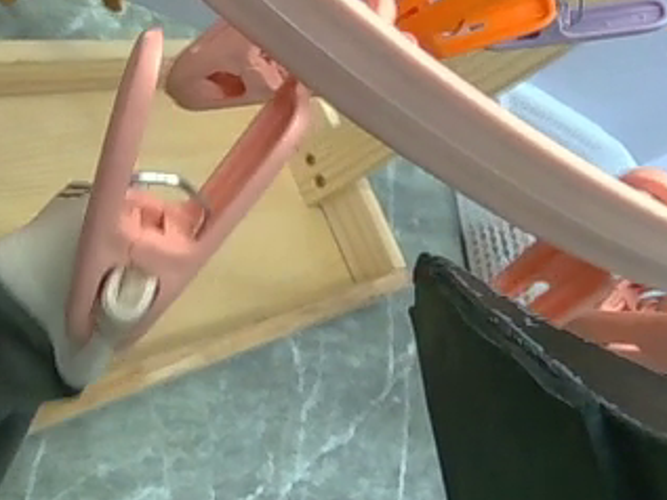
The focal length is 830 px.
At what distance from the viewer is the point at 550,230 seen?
13.9cm

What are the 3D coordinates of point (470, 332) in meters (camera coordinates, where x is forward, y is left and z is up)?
(0.118, -0.018, -0.011)

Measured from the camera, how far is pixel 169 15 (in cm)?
69.0

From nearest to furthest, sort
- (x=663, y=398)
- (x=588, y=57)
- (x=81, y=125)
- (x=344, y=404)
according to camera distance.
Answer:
1. (x=663, y=398)
2. (x=81, y=125)
3. (x=344, y=404)
4. (x=588, y=57)

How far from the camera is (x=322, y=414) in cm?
64.9

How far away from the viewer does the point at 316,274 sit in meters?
0.694

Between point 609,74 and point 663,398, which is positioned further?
point 609,74

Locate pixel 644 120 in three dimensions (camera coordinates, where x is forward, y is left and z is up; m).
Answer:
(0.995, -0.359, 0.152)

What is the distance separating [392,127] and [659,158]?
1045 millimetres

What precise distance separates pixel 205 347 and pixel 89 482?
0.106m

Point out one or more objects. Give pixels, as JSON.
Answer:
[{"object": "pink clip", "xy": [158, 219]}, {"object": "waistband", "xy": [45, 272]}]

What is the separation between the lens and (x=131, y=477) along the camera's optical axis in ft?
1.683

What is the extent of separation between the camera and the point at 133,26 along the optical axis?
0.659 m

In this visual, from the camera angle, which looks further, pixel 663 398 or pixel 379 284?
pixel 379 284

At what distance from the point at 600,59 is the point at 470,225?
21.6 cm

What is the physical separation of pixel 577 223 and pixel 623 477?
0.069 metres

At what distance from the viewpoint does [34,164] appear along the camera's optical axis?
0.537 m

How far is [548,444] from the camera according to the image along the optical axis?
92 millimetres
